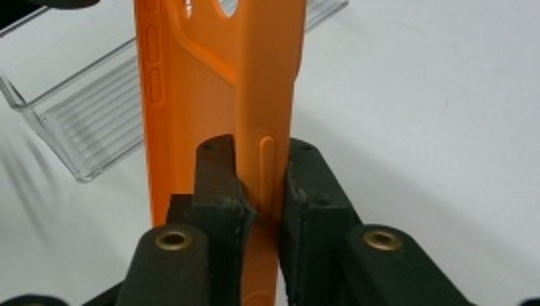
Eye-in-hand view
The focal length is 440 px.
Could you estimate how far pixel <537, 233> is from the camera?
21.6 centimeters
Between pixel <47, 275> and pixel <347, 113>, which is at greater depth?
pixel <347, 113>
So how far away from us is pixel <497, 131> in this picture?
25.6 centimeters
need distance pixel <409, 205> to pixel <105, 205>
17.6 centimeters
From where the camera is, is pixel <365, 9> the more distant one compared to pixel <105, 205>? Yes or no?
yes
